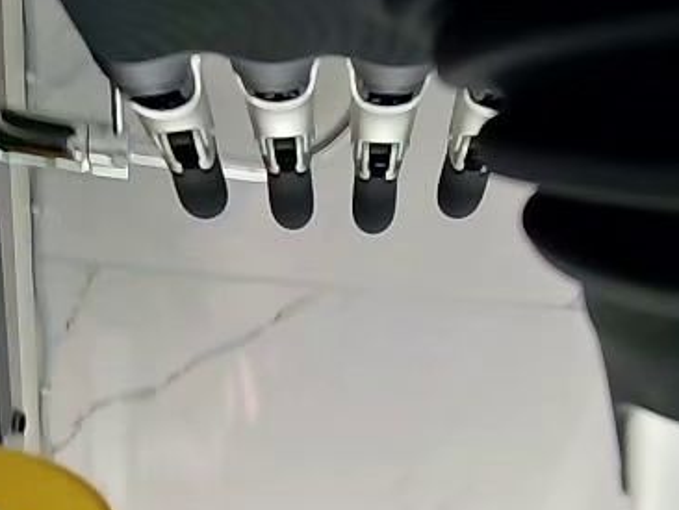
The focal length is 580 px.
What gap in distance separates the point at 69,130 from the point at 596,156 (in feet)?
1.546

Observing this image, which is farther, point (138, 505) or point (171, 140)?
point (138, 505)

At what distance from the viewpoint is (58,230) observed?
23.96 inches

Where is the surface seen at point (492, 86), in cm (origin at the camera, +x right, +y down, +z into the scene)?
(1.7, -1.9, 6.7)

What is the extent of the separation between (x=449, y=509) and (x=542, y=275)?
0.388m

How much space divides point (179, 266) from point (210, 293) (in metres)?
0.046

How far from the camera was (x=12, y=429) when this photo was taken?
0.509 metres

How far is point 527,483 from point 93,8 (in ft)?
3.038

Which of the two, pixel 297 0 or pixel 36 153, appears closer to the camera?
pixel 297 0

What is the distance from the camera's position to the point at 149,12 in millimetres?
85

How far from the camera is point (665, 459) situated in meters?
0.075

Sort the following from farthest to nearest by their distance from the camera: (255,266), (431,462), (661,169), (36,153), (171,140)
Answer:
1. (431,462)
2. (255,266)
3. (36,153)
4. (171,140)
5. (661,169)

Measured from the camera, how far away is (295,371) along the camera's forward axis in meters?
0.709

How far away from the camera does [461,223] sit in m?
0.704

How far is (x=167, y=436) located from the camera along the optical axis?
695 millimetres

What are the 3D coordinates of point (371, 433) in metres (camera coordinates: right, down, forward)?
(0.042, 0.245, 0.762)

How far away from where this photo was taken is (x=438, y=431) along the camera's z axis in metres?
0.786

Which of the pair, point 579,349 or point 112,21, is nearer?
point 112,21

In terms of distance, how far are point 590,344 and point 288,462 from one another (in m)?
0.464

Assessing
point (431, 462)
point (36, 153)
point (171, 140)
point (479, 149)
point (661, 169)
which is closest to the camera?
point (661, 169)

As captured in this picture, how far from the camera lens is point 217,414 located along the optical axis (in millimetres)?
702

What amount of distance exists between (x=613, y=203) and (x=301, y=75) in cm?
7.8

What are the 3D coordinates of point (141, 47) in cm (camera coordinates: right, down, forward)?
(-2.9, -3.0, 9.4)
